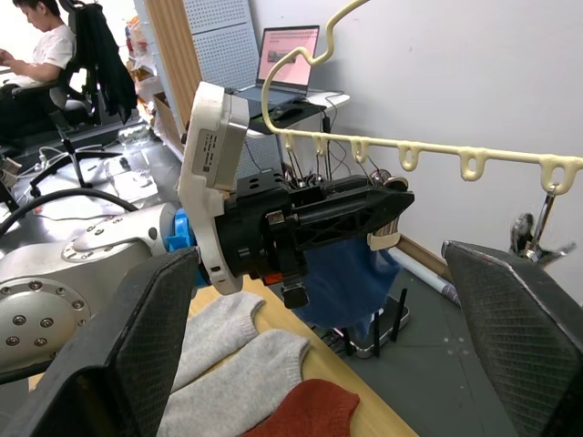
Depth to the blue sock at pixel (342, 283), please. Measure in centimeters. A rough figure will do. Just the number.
26
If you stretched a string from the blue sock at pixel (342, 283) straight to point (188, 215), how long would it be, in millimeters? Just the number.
127
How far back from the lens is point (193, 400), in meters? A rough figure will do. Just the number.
0.34
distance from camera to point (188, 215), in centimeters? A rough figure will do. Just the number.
18
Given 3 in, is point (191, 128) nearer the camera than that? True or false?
False.
